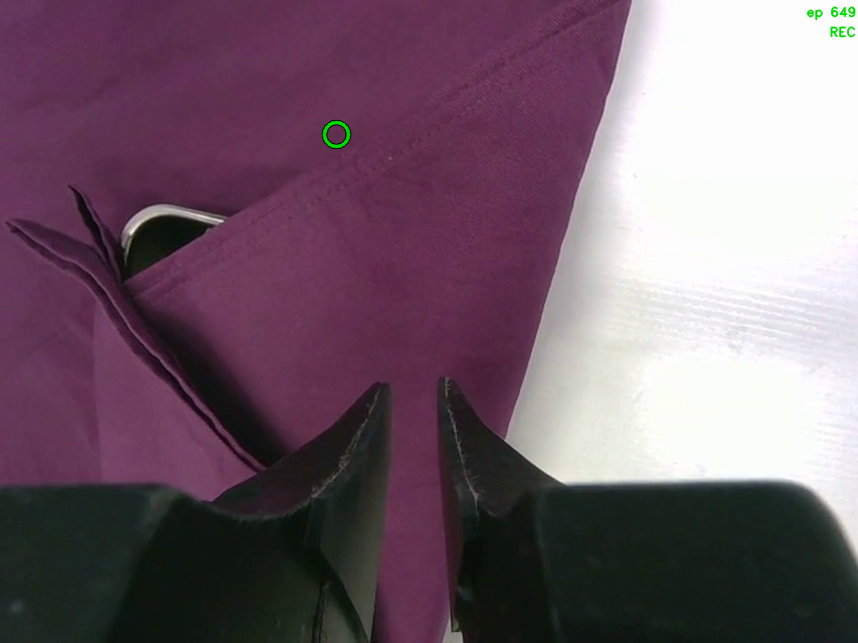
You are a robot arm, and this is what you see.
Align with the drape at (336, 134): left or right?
left
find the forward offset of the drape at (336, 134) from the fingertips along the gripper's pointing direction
12.0 cm
